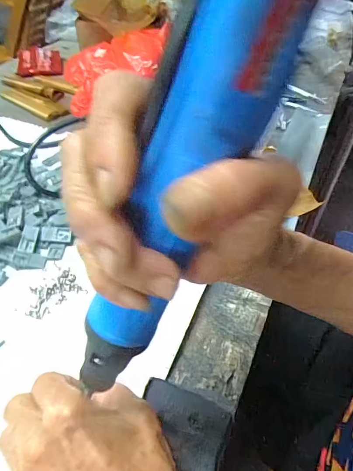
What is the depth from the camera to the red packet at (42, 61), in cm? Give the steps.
Opposite edges: (17, 64), (63, 62)
Physical size across the view ≈ 8.8 cm
Apparent size = √((63 - 17)² + (64 - 62)²) = 46 px
Focal length ≈ 350 px
Distance from the camera = focal length × physical size / apparent size = 350 × 8.8 / 46 = 67.0 cm
